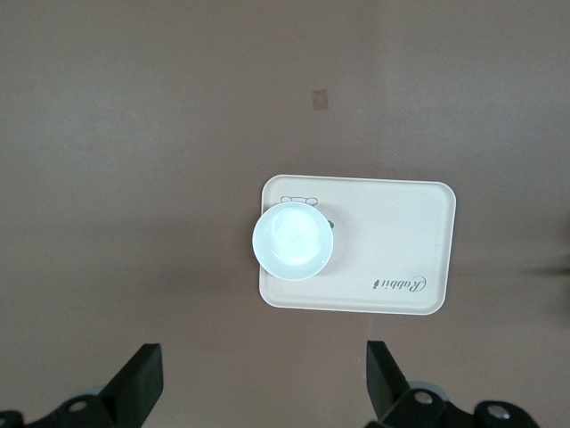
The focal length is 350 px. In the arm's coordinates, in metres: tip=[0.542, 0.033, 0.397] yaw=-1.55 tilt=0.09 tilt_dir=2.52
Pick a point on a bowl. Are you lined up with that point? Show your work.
Bowl: at (292, 242)
Going straight down, the gripper lands at: (295, 218)
Gap right in the image ≈ -0.004 m
Gap up in the image ≈ -0.040 m
Image right, in the arm's axes = (cos(yaw), sin(yaw)) = (cos(-1.55), sin(-1.55)) = (0.021, -1.000)
Image up, in the arm's axes = (-sin(yaw), cos(yaw)) = (1.000, 0.021)
Move = gap right · image right + gap up · image up = -0.004 · (0.021, -1.000) + (-0.040) · (1.000, 0.021) = (-0.040, 0.003) m
New position = tip + move = (0.542, 0.033) + (-0.040, 0.003) = (0.502, 0.036) m
Distance to move = √((-0.040)² + 0.003²) = 0.040 m
Lined up (within 0.02 m)? 0.040 ≥ 0.02, so no
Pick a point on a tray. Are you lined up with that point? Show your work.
Tray: at (401, 232)
Going straight down, the gripper lands at: (295, 218)
Gap right in the image ≈ 0.170 m
Gap up in the image ≈ -0.029 m
Image right, in the arm's axes = (cos(yaw), sin(yaw)) = (cos(-1.55), sin(-1.55)) = (0.021, -1.000)
Image up, in the arm's axes = (-sin(yaw), cos(yaw)) = (1.000, 0.021)
Move = gap right · image right + gap up · image up = 0.170 · (0.021, -1.000) + (-0.029) · (1.000, 0.021) = (-0.025, -0.171) m
New position = tip + move = (0.542, 0.033) + (-0.025, -0.171) = (0.517, -0.138) m
Distance to move = √((-0.025)² + (-0.171)²) = 0.173 m
Lined up (within 0.02 m)? 0.173 ≥ 0.02, so no
